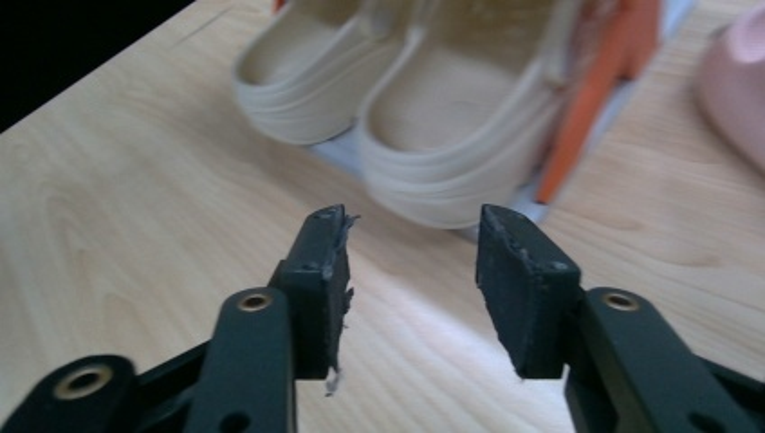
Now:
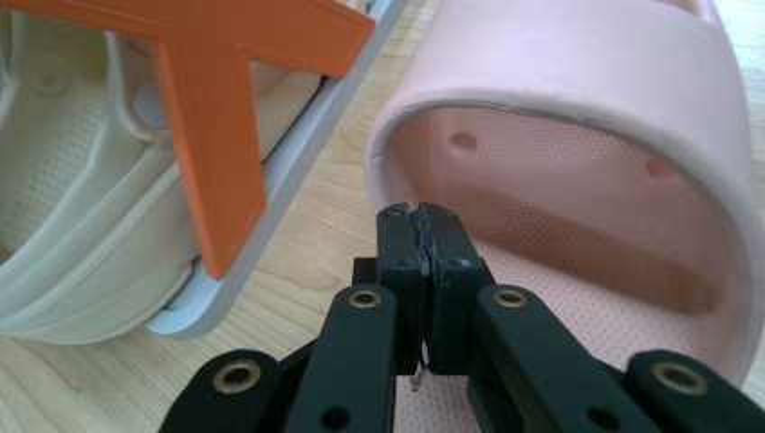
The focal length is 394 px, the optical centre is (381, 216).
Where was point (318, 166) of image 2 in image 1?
[603, 143]
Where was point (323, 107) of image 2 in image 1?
[617, 98]
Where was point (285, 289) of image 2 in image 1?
[587, 225]
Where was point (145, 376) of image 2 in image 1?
[457, 271]
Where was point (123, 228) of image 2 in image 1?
[520, 141]
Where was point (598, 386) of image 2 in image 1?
on the gripper
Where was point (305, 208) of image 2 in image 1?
[596, 170]
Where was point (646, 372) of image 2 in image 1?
on the gripper
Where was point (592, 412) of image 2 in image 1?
on the gripper
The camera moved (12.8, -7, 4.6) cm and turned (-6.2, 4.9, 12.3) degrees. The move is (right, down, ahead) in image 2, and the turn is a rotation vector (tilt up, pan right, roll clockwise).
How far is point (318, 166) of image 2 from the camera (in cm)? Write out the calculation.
Same point in image 1: (603, 143)
Lens distortion: small
Without the rotation = (603, 143) rotated by (6.2, -4.9, -12.3) degrees = (542, 60)
Disparity in x = 542 - 318 = 224 px
Pixels from centre = 542 - 381 = 161 px
Depth = (focal length * move right - pixels from centre * move ahead) / disparity = (394 * 12.8 - 161 * 4.6) / 224 = (5043.2 - 740.6) / 224 = 4302.6 / 224 = 19.2 cm
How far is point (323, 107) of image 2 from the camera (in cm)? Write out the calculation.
Same point in image 1: (617, 98)
Lens distortion: small
Without the rotation = (617, 98) rotated by (6.2, -4.9, -12.3) degrees = (548, 12)
Disparity in x = 548 - 323 = 225 px
Pixels from centre = 548 - 381 = 167 px
Depth = (focal length * move right - pixels from centre * move ahead) / disparity = (394 * 12.8 - 167 * 4.6) / 225 = (5043.2 - 768.2) / 225 = 4275 / 225 = 19.0 cm
